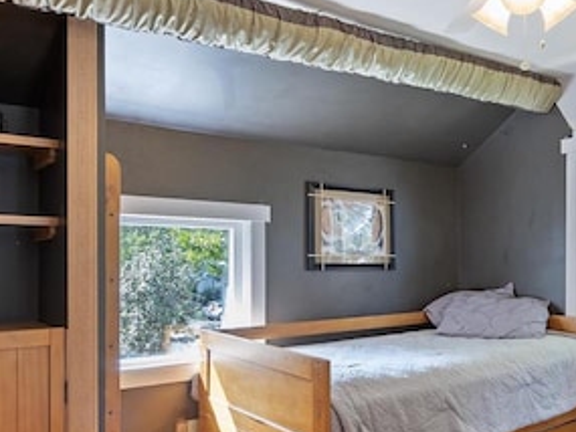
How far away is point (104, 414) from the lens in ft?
7.85

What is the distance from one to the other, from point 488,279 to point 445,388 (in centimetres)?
168

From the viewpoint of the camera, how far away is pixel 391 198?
12.8 feet

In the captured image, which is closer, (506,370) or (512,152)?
(506,370)

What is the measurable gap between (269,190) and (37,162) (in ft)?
3.91

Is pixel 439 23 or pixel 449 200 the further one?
pixel 449 200

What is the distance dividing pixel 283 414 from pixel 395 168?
6.71ft

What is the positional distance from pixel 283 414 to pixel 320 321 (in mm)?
1219

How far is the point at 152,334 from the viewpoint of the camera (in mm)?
3186

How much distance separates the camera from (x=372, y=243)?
3803 mm

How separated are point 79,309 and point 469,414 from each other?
156 cm

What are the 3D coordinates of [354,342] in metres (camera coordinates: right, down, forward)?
(0.38, 0.70, 3.34)

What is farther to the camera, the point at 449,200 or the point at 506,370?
the point at 449,200

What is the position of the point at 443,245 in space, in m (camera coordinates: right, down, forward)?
(1.09, 0.20, 4.13)

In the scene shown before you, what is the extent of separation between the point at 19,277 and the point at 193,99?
3.49 ft

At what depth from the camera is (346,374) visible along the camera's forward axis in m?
2.45

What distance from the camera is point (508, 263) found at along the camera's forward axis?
3.78 metres

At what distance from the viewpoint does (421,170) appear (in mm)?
4057

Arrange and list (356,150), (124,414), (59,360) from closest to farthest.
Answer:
(59,360) → (124,414) → (356,150)

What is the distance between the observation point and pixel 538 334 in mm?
3219

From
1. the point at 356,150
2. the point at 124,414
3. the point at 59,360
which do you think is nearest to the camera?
the point at 59,360

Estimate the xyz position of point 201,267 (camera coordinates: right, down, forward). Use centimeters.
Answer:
(-42, 28, 335)

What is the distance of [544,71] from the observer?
11.1ft
